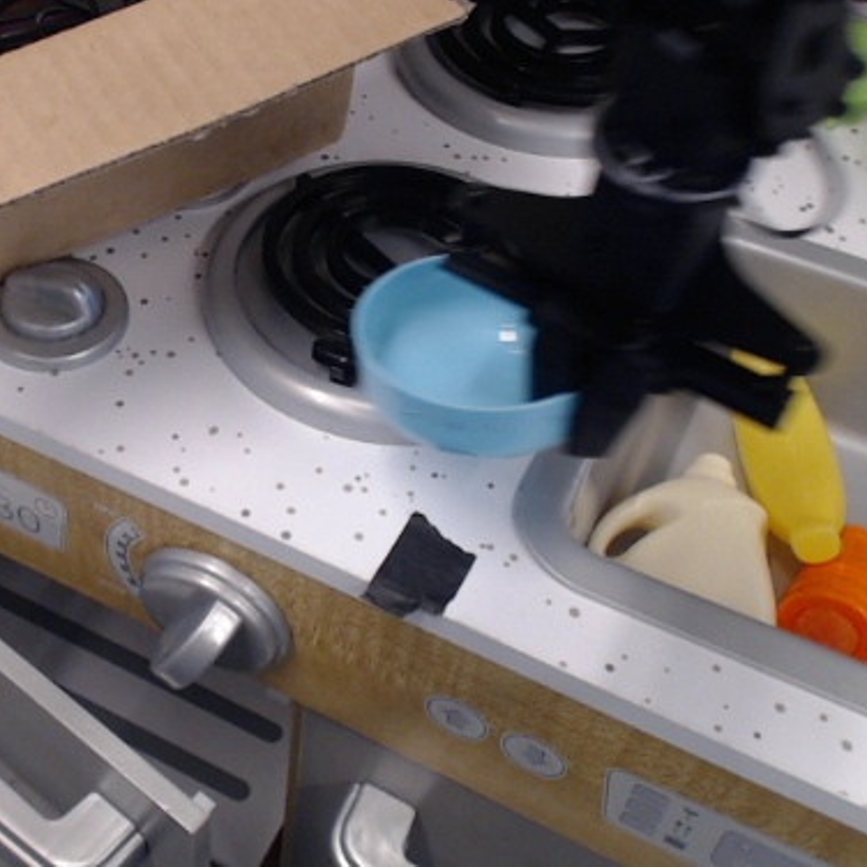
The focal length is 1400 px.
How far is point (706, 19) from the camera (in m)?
0.316
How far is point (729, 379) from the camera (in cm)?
37.3
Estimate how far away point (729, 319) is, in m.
0.363
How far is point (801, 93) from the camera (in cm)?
31.0
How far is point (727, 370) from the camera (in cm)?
37.5
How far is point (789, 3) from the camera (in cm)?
28.0
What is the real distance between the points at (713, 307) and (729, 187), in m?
0.046
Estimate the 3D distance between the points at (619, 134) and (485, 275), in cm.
7.5
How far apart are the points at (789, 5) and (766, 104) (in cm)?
2.9
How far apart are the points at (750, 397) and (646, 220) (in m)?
0.063
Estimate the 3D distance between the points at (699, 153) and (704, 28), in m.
0.028
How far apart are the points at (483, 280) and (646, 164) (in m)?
0.080
